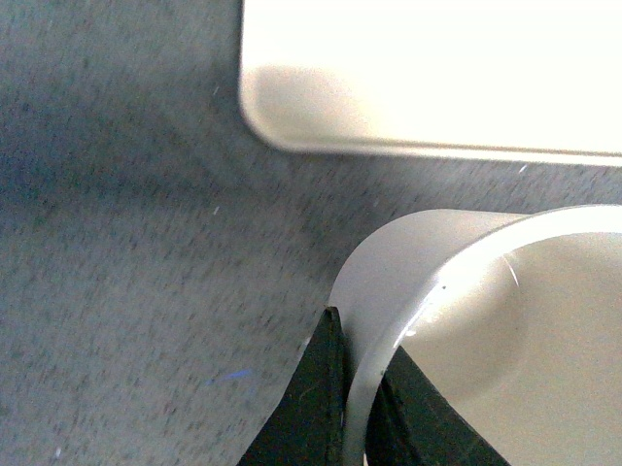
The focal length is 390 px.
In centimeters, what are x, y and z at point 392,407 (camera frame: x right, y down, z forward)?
(1.4, 2.9, 6.7)

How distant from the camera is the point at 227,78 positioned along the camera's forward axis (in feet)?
0.71

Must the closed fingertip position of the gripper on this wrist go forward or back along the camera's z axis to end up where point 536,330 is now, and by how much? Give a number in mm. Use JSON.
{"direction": "forward", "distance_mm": 49}

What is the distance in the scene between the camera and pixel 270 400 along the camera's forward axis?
0.20 meters

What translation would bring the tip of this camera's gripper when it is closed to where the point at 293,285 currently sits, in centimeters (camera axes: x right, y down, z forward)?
(-1.8, 0.4, 10.8)

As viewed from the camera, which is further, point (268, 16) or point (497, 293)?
point (268, 16)

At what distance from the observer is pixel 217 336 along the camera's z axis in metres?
0.21

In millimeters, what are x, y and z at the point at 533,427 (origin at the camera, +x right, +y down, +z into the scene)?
(77, 66, 133)

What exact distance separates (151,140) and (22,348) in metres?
0.13

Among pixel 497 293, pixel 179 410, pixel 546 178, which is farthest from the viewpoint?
pixel 546 178

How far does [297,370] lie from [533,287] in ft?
0.39

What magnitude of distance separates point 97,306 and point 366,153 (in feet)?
0.55

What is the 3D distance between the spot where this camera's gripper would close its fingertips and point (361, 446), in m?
0.03

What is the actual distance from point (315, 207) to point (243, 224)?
0.04m

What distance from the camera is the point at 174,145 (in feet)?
0.70

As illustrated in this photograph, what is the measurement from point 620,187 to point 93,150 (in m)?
0.30

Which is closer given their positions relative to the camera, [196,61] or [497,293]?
[497,293]

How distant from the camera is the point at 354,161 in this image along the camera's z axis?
0.714 feet

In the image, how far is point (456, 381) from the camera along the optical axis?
0.518ft

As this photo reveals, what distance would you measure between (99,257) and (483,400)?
0.20 metres

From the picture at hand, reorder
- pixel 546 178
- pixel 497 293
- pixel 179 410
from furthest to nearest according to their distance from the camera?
pixel 546 178, pixel 179 410, pixel 497 293

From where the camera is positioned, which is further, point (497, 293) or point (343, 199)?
point (343, 199)

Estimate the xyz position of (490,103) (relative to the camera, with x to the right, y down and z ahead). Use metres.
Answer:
(0.104, -0.078, 0.223)

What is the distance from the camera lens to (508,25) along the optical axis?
0.752ft

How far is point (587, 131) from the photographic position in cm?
22.4

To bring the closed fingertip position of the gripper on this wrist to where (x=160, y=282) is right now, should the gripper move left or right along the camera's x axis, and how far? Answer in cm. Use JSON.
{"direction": "left", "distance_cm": 8.8}

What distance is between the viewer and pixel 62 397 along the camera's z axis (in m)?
0.20
